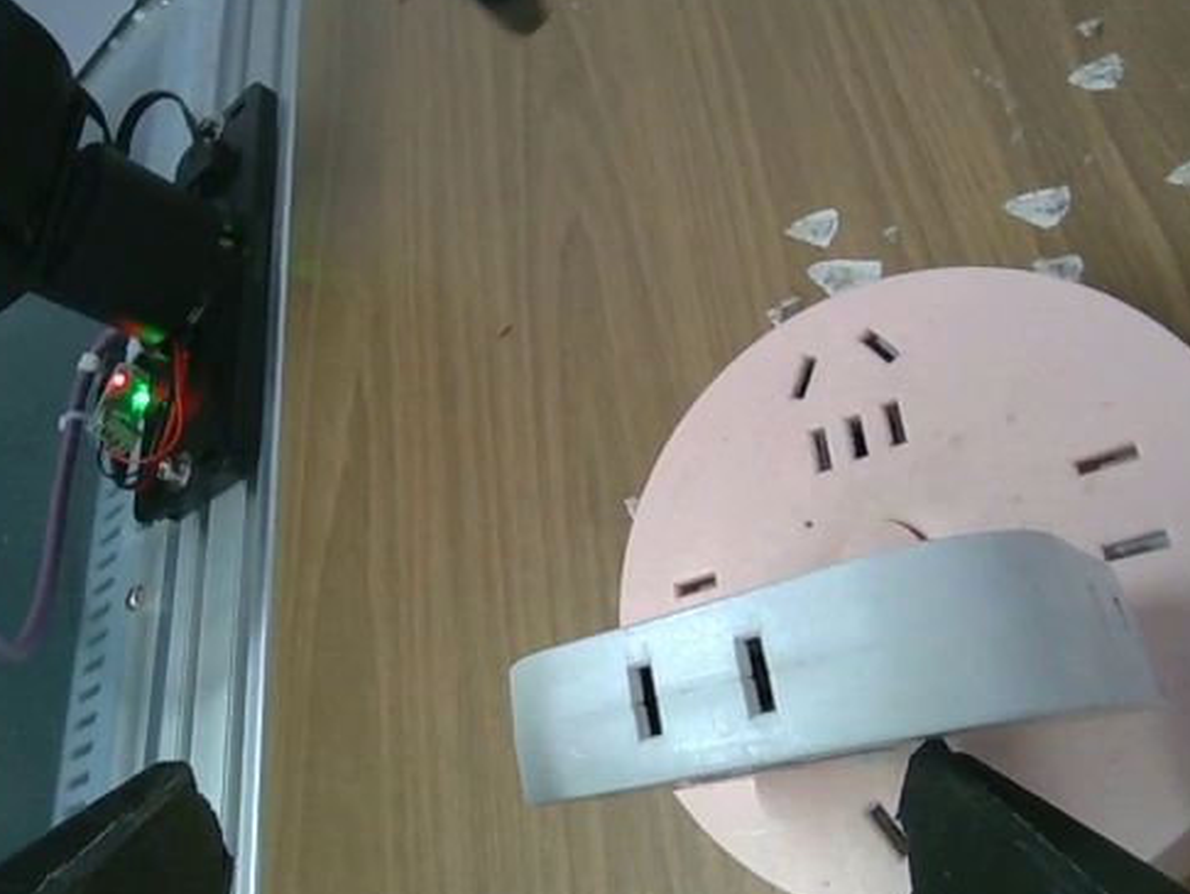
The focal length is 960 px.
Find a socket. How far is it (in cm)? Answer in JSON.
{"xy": [948, 469], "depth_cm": 14.2}
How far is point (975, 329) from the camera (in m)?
0.147
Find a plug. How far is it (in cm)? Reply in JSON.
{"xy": [828, 664], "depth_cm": 8.6}
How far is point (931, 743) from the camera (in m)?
0.092
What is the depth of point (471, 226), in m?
0.296
